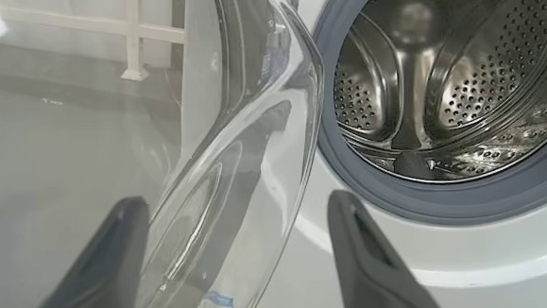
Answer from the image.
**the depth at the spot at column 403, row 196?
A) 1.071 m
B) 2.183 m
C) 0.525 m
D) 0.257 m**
C

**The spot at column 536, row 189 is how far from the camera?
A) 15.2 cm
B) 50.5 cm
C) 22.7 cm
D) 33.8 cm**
B

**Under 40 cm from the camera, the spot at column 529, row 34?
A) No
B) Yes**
A

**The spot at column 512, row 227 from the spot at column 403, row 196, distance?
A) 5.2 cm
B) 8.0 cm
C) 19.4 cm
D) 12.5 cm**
D

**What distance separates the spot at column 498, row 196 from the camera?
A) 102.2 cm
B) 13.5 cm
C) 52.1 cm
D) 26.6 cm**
C

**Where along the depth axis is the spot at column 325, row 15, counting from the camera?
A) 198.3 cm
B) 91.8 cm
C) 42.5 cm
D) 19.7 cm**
C

